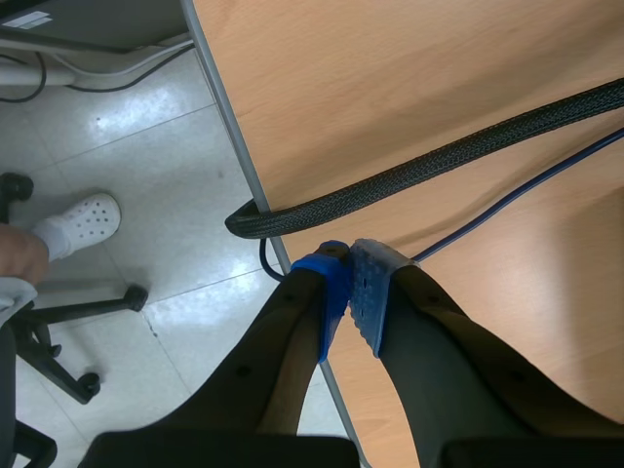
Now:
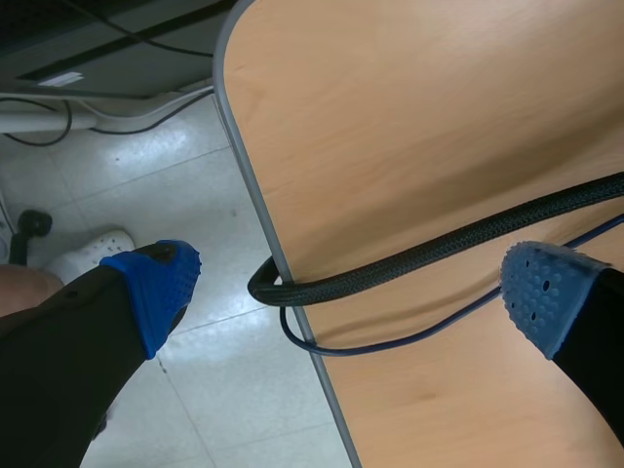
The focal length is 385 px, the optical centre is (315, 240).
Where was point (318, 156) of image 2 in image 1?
[293, 74]
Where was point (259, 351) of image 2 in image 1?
[250, 314]
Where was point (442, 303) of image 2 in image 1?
[424, 233]
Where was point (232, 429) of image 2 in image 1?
hidden
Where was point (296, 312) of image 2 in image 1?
[275, 244]
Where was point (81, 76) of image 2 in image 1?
[49, 17]
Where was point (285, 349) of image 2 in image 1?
hidden
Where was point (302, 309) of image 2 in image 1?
[280, 240]
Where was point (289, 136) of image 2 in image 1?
[262, 52]
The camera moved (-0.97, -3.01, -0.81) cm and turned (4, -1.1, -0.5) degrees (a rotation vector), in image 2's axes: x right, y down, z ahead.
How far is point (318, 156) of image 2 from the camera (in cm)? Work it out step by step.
In image 1: (293, 74)
Lens distortion: small
Corrected for the turn = (293, 74) rotated by (-4, 1.1, 0.5) degrees = (302, 105)
Disparity in y = 105 - 156 = -51 px
Pixels from centre = 105 - 240 = -135 px
Depth = (focal length * move down - pixels from centre * move ahead) / disparity = (385 * (-3.01) - (-135) * (-0.81)) / (-51) = (-1158.85 - 109.35) / (-51) = -1268.2 / (-51) = 24.9 cm
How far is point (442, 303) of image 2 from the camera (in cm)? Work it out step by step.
In image 1: (424, 233)
Lens distortion: small
Corrected for the turn = (424, 233) rotated by (-4, 1.1, 0.5) degrees = (432, 261)
Disparity in y = 261 - 303 = -42 px
Pixels from centre = 261 - 240 = 21 px
Depth = (focal length * move down - pixels from centre * move ahead) / disparity = (385 * (-3.01) - 21 * (-0.81)) / (-42) = (-1158.85 - (-17.01)) / (-42) = -1141.84 / (-42) = 27.2 cm
